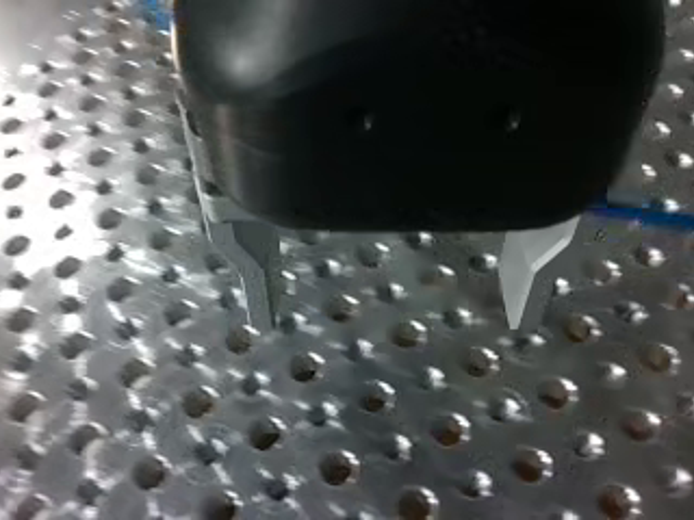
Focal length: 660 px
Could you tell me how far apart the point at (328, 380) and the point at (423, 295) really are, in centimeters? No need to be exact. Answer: 4 centimeters
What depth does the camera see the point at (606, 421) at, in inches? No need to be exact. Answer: 6 inches
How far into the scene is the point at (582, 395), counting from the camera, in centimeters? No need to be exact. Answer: 16 centimeters
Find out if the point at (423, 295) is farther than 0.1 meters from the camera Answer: yes
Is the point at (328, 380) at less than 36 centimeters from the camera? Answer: yes
